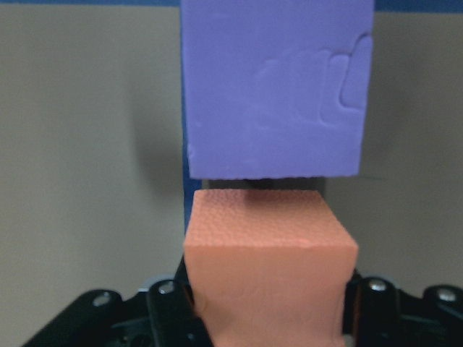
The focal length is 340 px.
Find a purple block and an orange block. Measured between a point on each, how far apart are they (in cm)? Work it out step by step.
Purple block: at (277, 69), depth ~ 10.7 cm
Orange block: at (270, 256), depth ~ 11.2 cm
Gap in the image plane ~ 6.1 cm
Depth gap = 11.2 - 10.7 = 0.5 cm
Total distance = sqrt(gap in the image plane**2 + depth gap**2) = sqrt(6.1**2 + 0.5**2) = 6.1 cm
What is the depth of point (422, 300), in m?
0.099
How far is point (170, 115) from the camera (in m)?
0.172
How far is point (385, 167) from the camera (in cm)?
17.9
